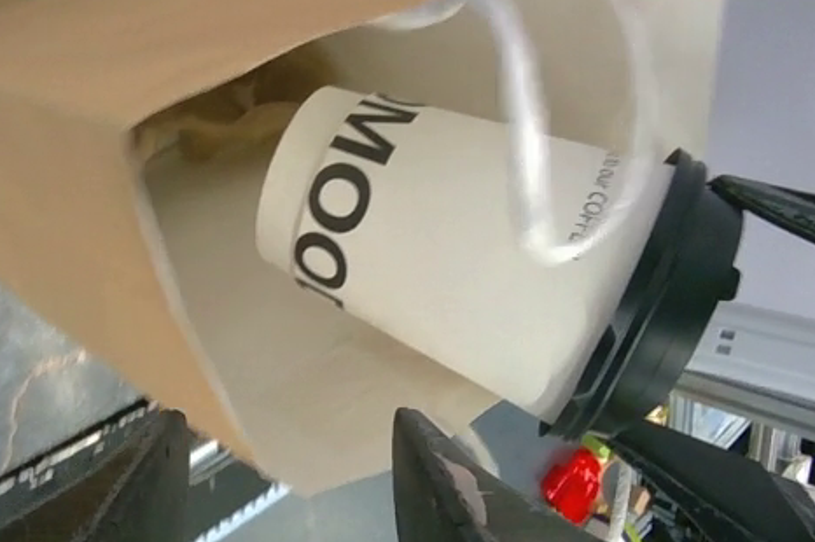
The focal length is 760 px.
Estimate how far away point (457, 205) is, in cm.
19.9
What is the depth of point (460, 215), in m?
0.199
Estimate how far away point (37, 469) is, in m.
0.441
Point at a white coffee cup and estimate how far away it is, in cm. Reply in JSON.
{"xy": [380, 222], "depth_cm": 20.9}
